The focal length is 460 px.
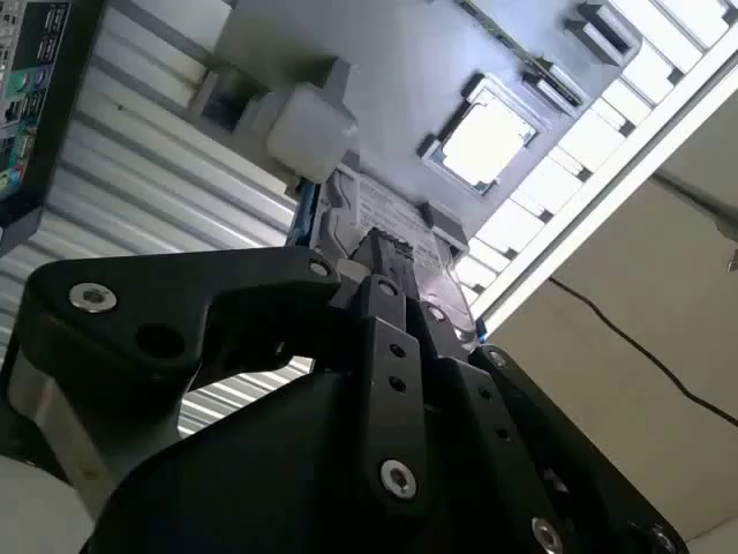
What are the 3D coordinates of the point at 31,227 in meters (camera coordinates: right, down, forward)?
(-0.242, -0.034, 0.327)

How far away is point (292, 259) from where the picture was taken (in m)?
0.11

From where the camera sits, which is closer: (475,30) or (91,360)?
(91,360)

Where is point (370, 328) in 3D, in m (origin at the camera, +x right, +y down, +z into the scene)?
(0.001, 0.012, 0.099)

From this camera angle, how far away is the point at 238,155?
0.32 metres

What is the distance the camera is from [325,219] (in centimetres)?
21.2

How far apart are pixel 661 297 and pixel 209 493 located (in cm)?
147.2

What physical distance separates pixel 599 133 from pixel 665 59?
5.6 centimetres

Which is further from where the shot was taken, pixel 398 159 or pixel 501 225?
pixel 501 225

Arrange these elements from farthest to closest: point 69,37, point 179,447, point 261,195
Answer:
1. point 261,195
2. point 69,37
3. point 179,447

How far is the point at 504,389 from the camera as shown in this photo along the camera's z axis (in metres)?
0.11

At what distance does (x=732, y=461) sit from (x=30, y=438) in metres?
2.34

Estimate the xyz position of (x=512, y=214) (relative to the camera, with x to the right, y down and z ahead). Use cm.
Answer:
(11.0, -4.6, 34.5)

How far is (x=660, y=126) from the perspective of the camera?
311 mm

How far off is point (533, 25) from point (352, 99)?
117mm

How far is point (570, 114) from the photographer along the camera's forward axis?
0.29m

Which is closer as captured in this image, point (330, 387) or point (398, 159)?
point (330, 387)

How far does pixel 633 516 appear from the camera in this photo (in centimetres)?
8.3

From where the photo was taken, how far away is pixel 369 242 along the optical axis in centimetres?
16.1

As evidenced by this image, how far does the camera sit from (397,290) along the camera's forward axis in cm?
12.9

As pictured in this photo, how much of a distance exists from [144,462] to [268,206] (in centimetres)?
29.4

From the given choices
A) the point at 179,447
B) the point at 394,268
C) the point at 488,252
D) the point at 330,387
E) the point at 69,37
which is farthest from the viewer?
the point at 488,252

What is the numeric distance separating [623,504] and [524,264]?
11.87 inches
